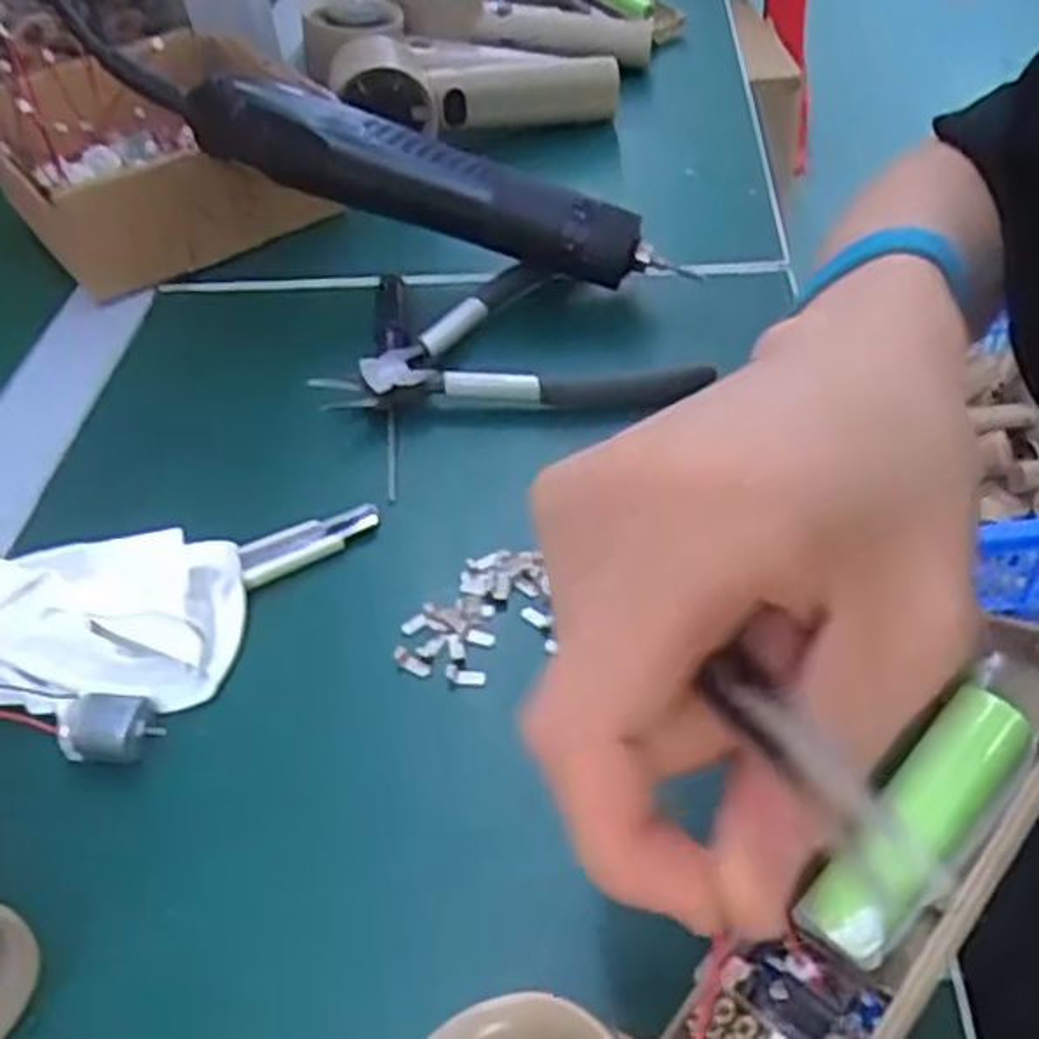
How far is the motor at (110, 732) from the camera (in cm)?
28.6
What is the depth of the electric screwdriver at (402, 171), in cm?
42.6
